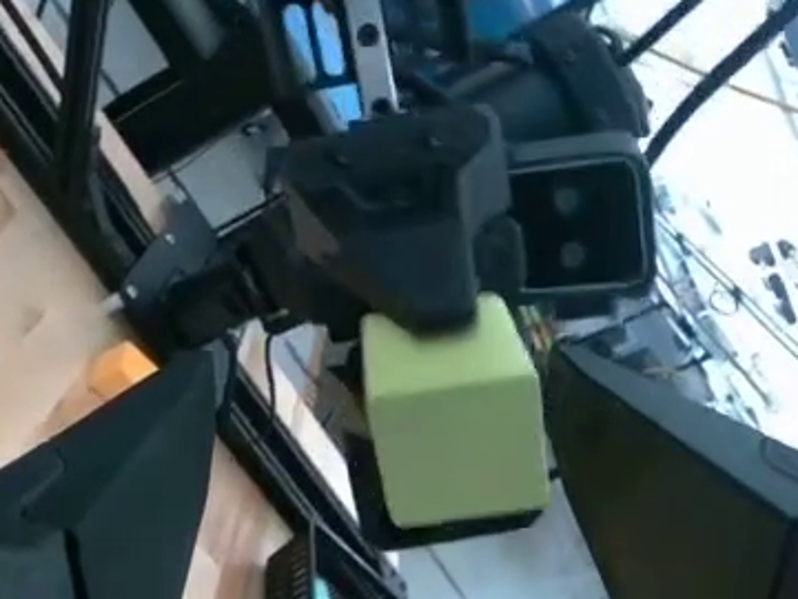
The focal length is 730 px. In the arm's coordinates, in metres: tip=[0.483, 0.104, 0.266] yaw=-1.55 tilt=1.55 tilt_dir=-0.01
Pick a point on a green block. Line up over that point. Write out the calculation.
Green block: at (448, 384)
Where the gripper would land: left of the image
Gap right in the image ≈ 0.014 m
Gap up in the image ≈ 0.013 m
Image right, in the arm's axes = (cos(yaw), sin(yaw)) = (cos(-1.55), sin(-1.55)) = (0.021, -1.000)
Image up, in the arm's axes = (-sin(yaw), cos(yaw)) = (1.000, 0.021)
Move = gap right × image right + gap up × image up = 0.014 × (0.021, -1.000) + 0.013 × (1.000, 0.021) = (0.013, -0.014) m
New position = tip + move = (0.483, 0.104) + (0.013, -0.014) = (0.496, 0.090) m
Length of the move = √(0.013² + (-0.014)²) = 0.019 m
Lined up to begin with (within 0.02 m)? 0.019 < 0.02, so yes
